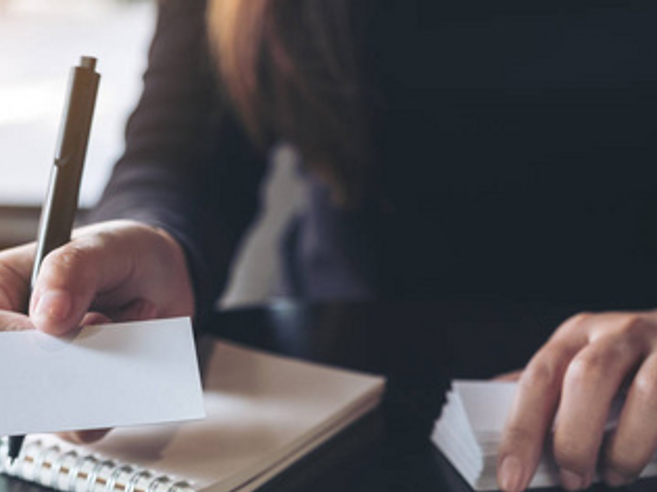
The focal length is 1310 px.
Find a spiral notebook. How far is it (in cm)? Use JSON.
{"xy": [213, 445], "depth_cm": 48.0}
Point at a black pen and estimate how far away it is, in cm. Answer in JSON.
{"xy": [63, 178], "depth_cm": 46.5}
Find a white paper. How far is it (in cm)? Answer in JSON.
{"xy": [63, 380], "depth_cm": 41.8}
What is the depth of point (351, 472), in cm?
48.5
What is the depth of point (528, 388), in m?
0.464
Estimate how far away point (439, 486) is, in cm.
47.3
